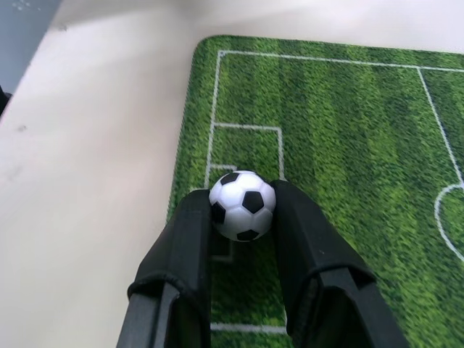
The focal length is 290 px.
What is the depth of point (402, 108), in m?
0.14
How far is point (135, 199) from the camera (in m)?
0.12
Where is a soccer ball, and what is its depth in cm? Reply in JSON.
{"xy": [242, 199], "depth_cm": 8.5}
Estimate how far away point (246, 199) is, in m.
0.09
